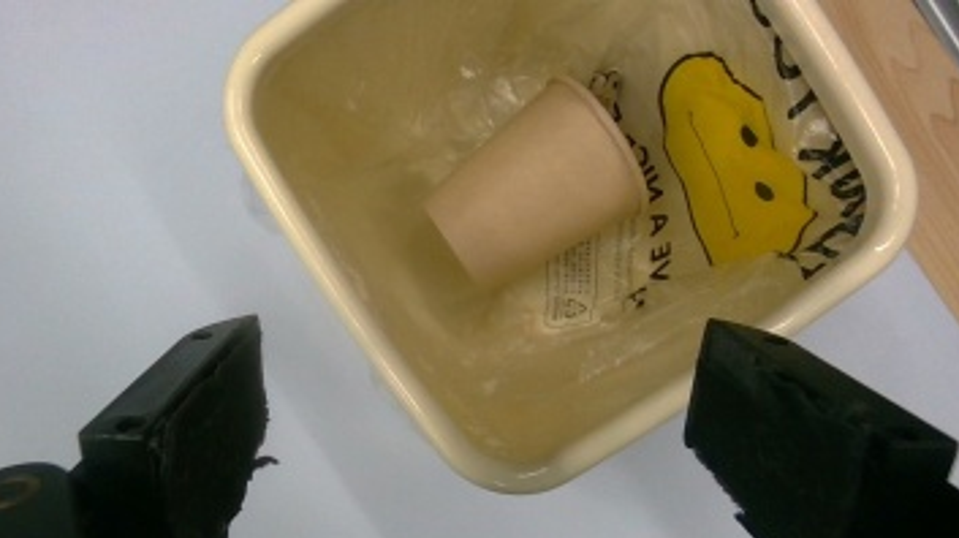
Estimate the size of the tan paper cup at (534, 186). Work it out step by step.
Actual size ≈ 8.1 cm
Edge pixels: (449, 244), (619, 131)
Size in the image = √((619 − 449)² + (244 − 131)²) = 204 px
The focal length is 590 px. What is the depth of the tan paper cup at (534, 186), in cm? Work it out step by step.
Distance = focal length × actual size / size in the image = 590 × 8.1 / 204 = 23.4 cm
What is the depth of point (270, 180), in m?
0.17
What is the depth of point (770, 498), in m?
0.08
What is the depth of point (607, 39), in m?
0.24
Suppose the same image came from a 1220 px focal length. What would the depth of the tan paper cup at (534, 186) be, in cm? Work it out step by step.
Distance = focal length × actual size / size in the image = 1220 × 8.1 / 204 = 48.4 cm
